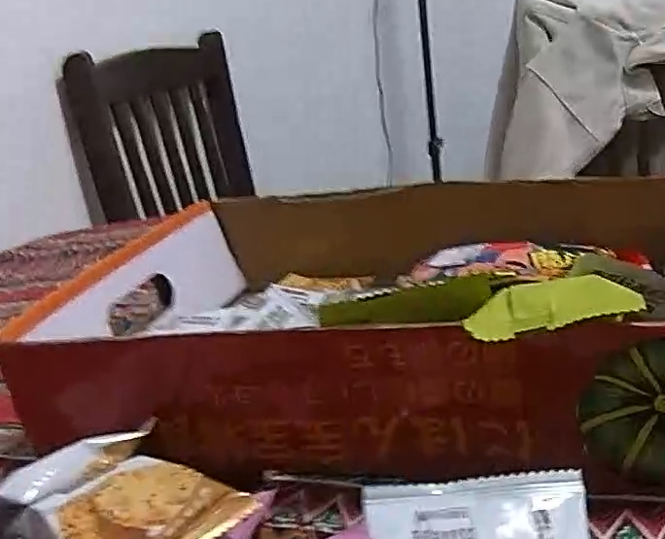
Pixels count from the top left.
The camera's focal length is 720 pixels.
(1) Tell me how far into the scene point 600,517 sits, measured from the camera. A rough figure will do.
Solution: Its depth is about 0.23 m.
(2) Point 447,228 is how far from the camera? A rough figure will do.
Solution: About 0.46 m from the camera.
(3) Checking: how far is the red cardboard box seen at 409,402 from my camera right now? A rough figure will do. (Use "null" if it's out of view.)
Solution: 0.25 m from the camera.
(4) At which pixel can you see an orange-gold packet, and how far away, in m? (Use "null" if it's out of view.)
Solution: 147,519, 0.22 m
